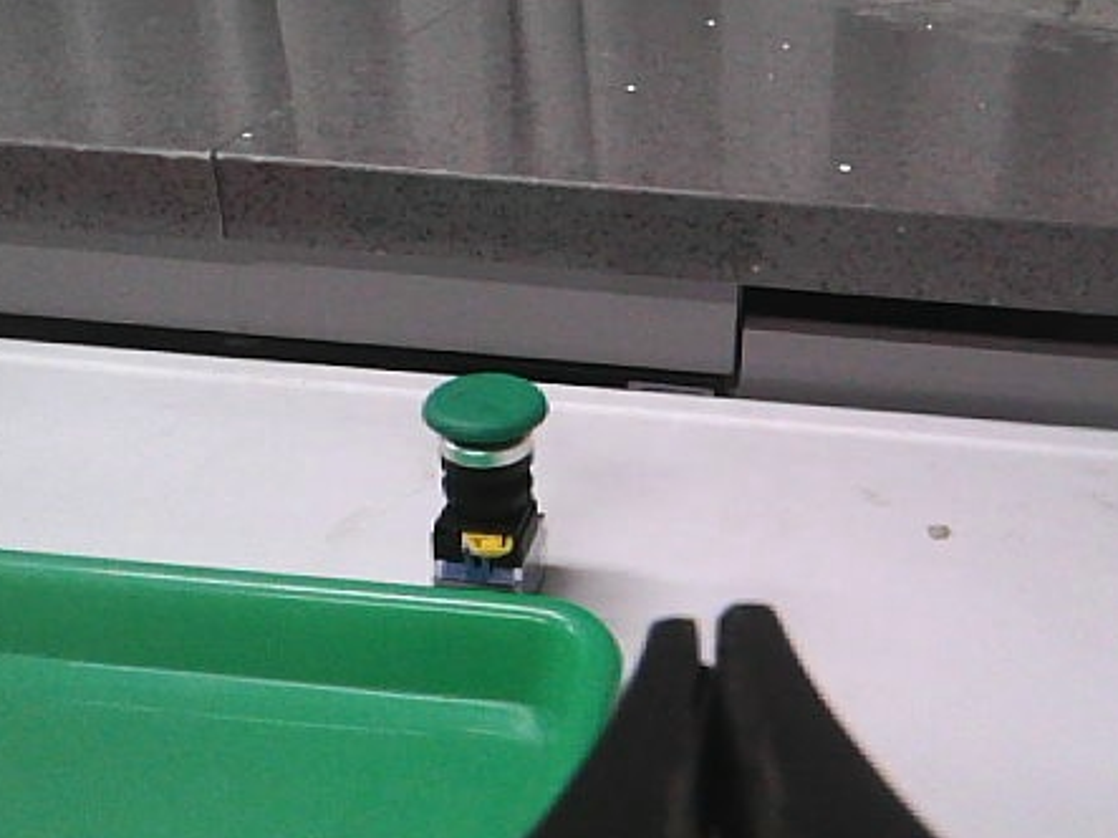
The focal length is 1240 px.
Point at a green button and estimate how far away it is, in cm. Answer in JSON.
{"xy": [483, 410], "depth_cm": 38.2}
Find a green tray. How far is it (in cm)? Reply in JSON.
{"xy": [190, 781], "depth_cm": 34.0}
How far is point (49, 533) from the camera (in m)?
0.443
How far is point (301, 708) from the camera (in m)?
0.368
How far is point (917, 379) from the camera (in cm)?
55.2
